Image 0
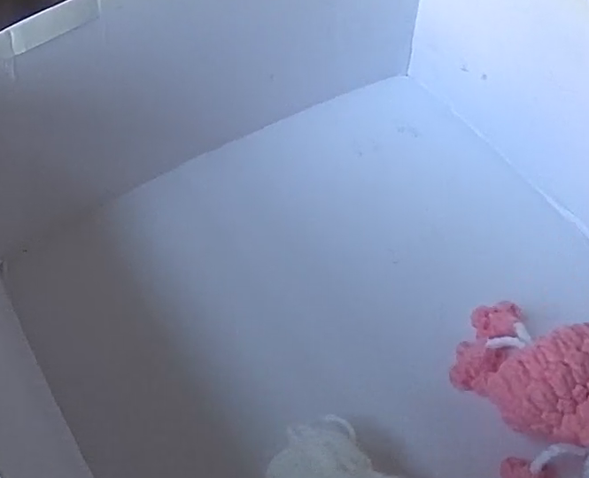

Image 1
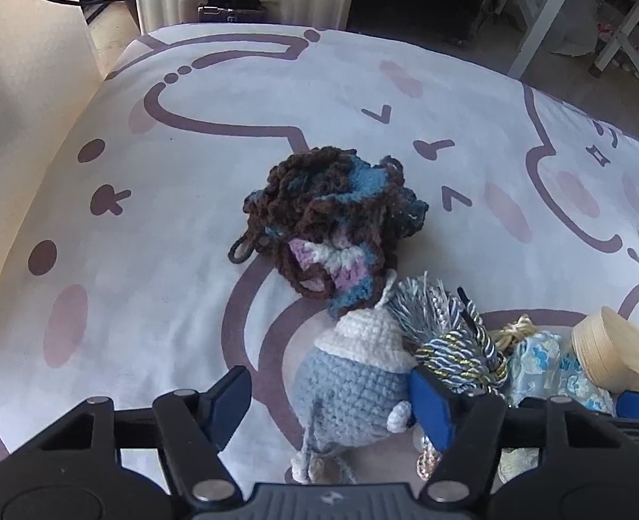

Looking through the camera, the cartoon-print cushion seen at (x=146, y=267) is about 8.1 in away.
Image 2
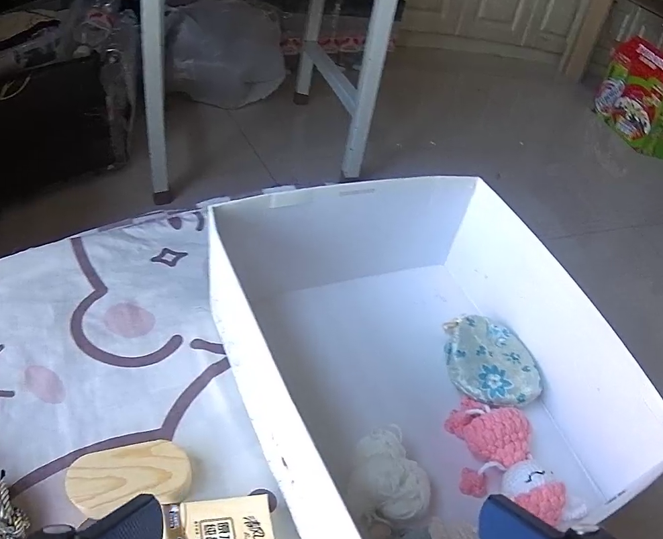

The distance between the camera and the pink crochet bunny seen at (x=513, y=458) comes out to 13.4 in.
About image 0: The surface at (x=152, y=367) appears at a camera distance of 10.7 in.
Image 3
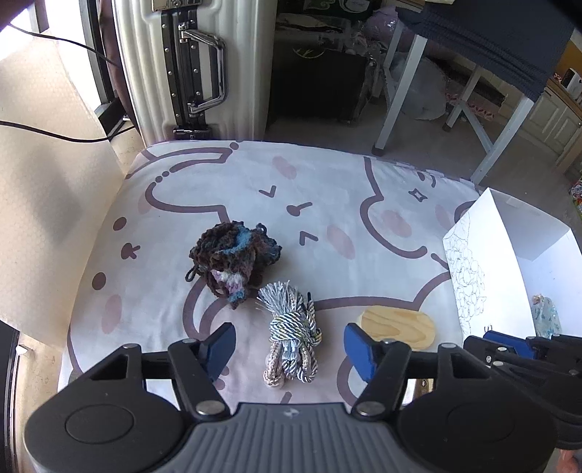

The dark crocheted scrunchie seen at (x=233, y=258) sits 9.5 in from the camera.
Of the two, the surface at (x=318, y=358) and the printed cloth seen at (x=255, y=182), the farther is the printed cloth seen at (x=255, y=182).
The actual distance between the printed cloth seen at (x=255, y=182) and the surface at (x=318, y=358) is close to 9.6 in.
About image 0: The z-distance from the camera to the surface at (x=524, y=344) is 9.2 in.
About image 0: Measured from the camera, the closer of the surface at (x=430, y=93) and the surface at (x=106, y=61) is the surface at (x=106, y=61).
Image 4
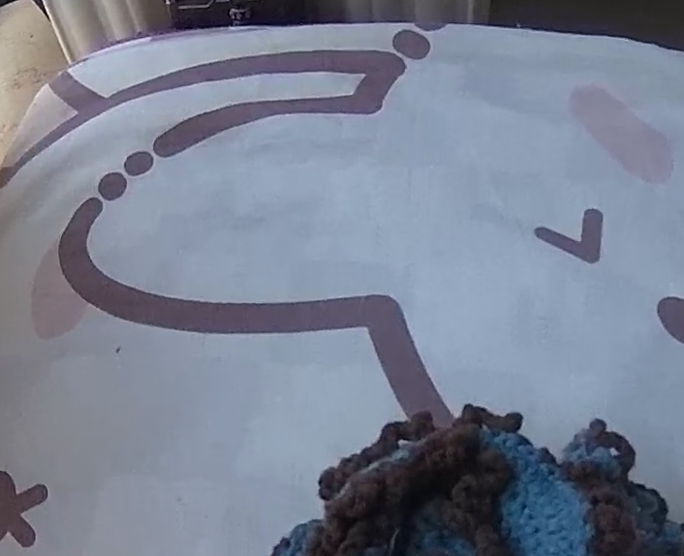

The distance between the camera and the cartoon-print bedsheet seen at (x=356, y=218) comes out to 9.4 in.
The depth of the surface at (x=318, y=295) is 8.9 in.
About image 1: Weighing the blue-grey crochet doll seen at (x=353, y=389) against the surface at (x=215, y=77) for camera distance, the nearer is the blue-grey crochet doll seen at (x=353, y=389).
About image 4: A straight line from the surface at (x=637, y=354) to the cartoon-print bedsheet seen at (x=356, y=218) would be 3.9 in long.
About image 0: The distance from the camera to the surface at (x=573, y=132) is 11.4 in.
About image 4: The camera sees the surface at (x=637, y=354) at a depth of 7.9 in.
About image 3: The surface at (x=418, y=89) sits 29.8 in from the camera.
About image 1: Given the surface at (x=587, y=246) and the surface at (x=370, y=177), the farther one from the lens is the surface at (x=587, y=246).
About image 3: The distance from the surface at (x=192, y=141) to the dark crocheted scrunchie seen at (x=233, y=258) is 10.7 in.
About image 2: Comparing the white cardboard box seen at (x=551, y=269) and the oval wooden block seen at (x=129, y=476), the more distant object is the white cardboard box.
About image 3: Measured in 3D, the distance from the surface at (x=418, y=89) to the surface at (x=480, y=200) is 30.9 in.
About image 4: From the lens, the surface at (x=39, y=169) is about 11.2 in away.
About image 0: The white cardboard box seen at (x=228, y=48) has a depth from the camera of 12.2 in.
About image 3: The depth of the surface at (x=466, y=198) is 16.3 in.
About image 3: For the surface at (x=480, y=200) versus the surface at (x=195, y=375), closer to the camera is the surface at (x=195, y=375).
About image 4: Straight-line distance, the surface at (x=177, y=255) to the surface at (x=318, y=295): 2.1 in.
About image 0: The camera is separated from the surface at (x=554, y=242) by 12.1 in.
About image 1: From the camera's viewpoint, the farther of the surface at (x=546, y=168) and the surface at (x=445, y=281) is the surface at (x=546, y=168).
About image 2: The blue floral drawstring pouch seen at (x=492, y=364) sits 15.9 in from the camera.
